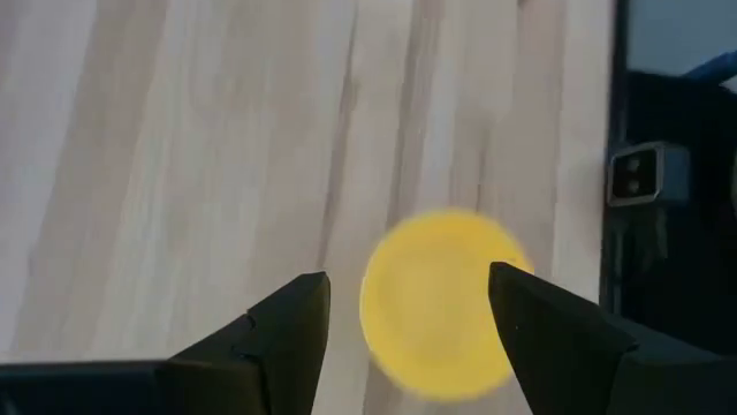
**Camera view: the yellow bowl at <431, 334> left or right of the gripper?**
Right

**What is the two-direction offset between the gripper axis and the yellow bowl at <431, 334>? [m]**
Right 0.034 metres; down 0.125 metres

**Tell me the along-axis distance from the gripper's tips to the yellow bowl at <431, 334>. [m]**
~0.133 metres

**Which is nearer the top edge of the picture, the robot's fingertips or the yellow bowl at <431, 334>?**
The robot's fingertips

